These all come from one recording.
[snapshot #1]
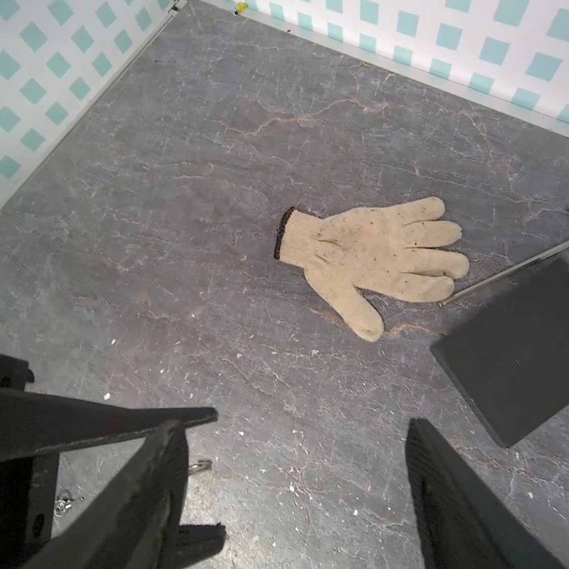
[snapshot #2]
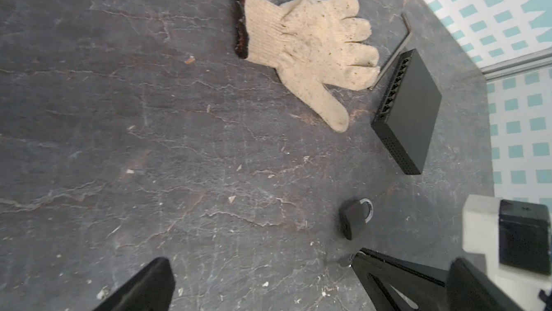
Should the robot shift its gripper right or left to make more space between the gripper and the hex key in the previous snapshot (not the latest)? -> Left
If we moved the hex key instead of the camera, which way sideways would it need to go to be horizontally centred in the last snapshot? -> Left
